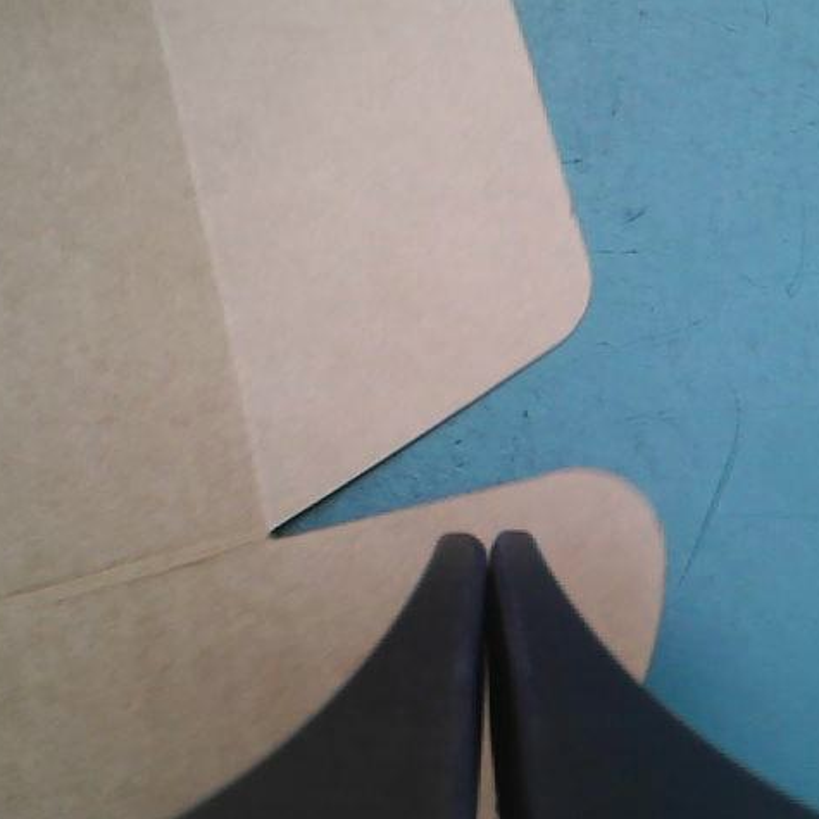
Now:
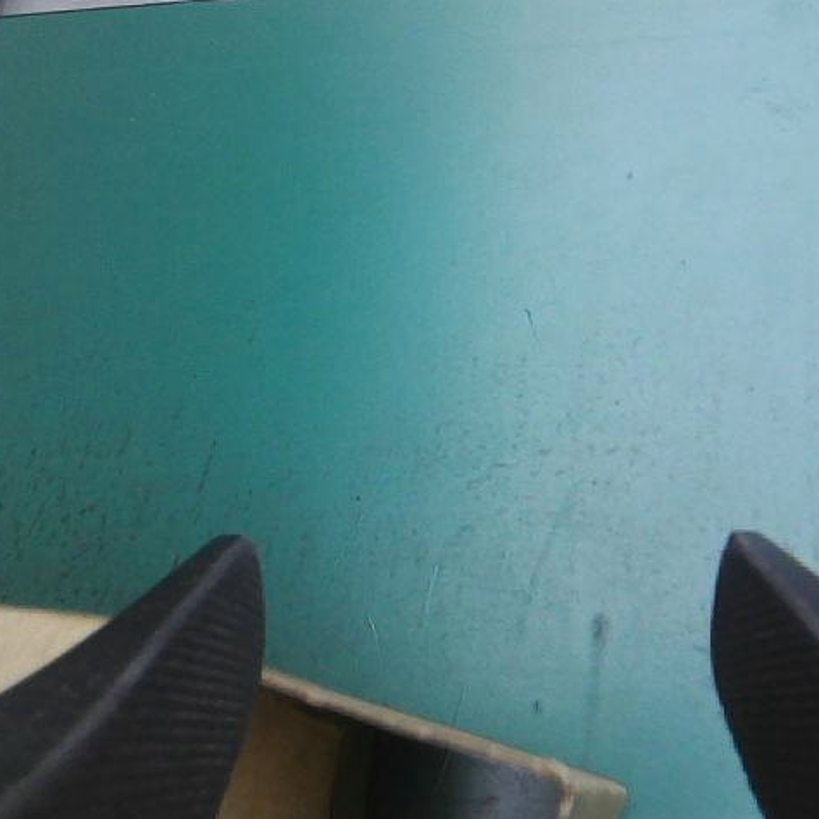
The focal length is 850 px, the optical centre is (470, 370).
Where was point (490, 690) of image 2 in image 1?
out of view
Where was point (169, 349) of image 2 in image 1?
out of view
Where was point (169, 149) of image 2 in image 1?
out of view
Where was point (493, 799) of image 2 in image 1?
out of view
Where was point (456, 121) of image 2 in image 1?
out of view
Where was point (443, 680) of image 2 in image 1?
out of view
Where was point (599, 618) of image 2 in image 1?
out of view
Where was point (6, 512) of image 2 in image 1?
out of view
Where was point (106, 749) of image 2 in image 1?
on the gripper
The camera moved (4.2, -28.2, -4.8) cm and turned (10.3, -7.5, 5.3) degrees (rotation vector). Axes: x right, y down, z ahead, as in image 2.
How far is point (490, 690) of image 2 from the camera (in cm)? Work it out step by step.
In image 1: out of view, so can't triangulate
Depth ≈ 34.2 cm
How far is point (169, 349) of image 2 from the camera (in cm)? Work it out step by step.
In image 1: out of view, so can't triangulate
Depth ≈ 43.6 cm
